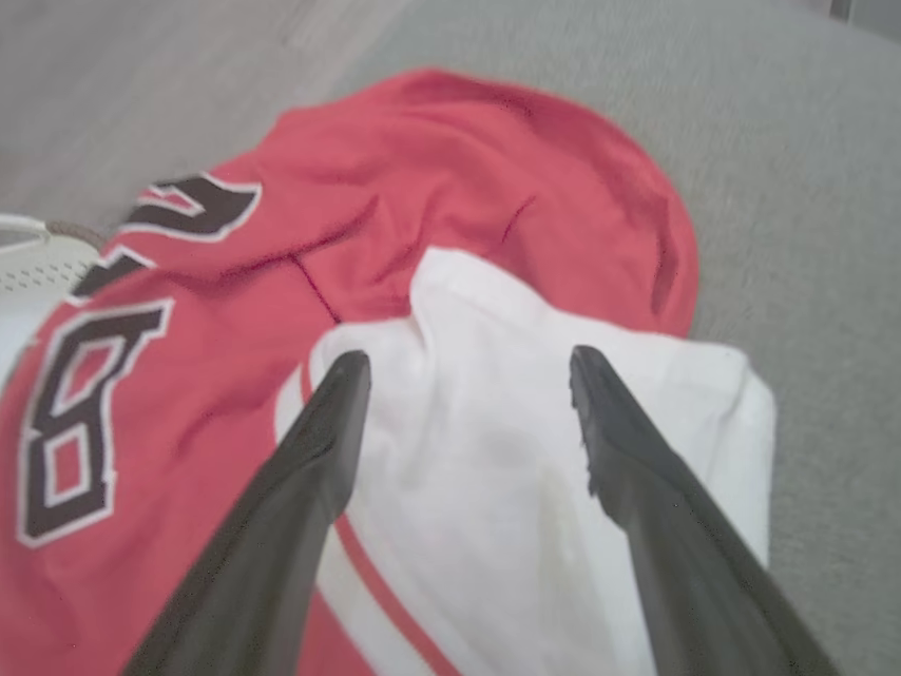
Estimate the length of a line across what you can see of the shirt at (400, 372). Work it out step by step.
True span ≈ 20.4 cm
Opposite edges: (13, 372), (752, 372)
Span in the image = 752 - 13 = 739 px
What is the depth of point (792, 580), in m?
0.15
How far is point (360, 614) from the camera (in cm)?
10.3
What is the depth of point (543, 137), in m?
0.20
